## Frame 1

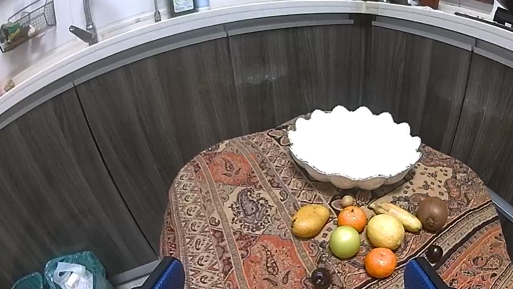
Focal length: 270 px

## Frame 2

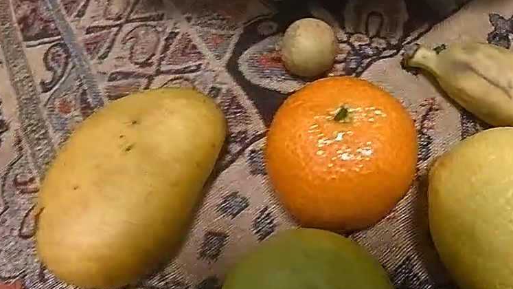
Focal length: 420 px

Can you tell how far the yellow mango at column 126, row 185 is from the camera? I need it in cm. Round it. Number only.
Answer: 11
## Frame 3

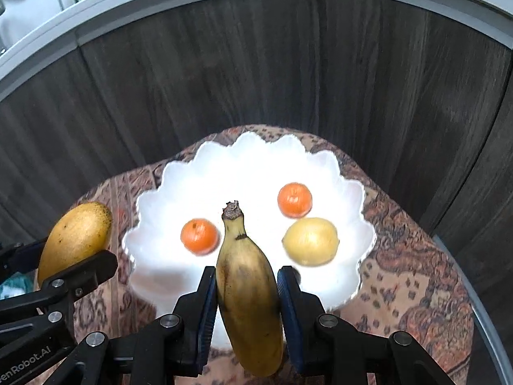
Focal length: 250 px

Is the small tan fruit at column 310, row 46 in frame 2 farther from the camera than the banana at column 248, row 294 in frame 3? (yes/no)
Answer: yes
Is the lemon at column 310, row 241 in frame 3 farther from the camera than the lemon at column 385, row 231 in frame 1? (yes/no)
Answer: no
